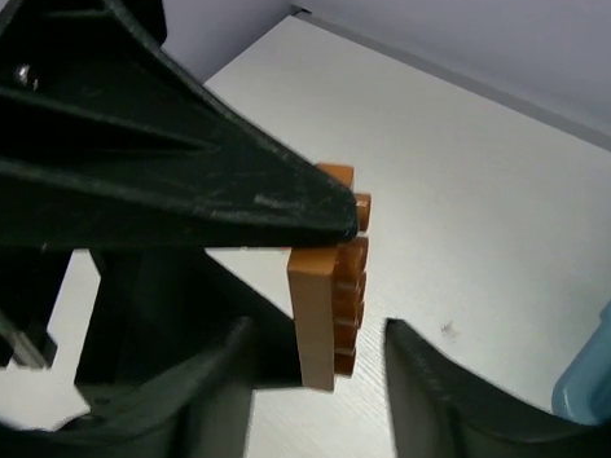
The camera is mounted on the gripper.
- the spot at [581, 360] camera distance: 314 mm
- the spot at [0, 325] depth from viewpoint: 122 mm
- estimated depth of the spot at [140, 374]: 156 mm
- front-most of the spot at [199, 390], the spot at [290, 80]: The spot at [199, 390]
